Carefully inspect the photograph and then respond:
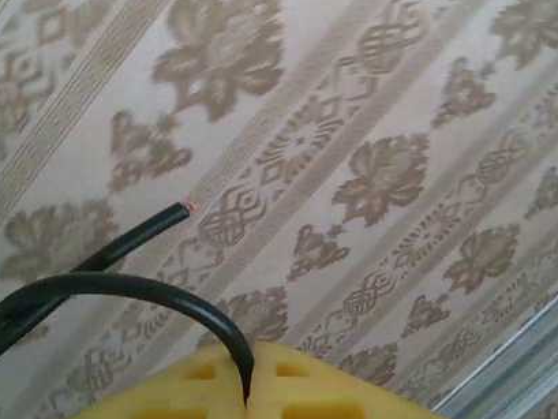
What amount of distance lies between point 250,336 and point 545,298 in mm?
287

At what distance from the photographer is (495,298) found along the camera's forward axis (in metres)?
0.471

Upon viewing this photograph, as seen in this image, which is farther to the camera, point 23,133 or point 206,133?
point 206,133

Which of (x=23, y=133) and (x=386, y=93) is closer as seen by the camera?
(x=23, y=133)

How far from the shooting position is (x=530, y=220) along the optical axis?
1.399ft

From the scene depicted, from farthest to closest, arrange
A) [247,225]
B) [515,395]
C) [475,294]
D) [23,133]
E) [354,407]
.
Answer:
1. [515,395]
2. [475,294]
3. [247,225]
4. [23,133]
5. [354,407]

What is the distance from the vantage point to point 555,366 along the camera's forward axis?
0.509m

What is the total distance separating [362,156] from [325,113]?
4.3 cm

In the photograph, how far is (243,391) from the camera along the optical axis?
0.248ft

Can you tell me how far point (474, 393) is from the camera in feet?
1.734

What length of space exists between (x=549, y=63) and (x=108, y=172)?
0.276 meters

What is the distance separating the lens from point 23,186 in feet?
0.822

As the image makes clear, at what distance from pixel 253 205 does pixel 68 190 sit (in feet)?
0.342

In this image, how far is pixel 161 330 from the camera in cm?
34.3

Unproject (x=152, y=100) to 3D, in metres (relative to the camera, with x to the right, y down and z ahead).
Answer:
(-0.062, -0.053, 0.251)

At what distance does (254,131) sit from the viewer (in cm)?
28.4

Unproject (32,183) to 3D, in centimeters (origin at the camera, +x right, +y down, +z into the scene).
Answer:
(-12.1, -1.2, 25.1)

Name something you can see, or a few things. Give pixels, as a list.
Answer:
- black cable (112, 279)
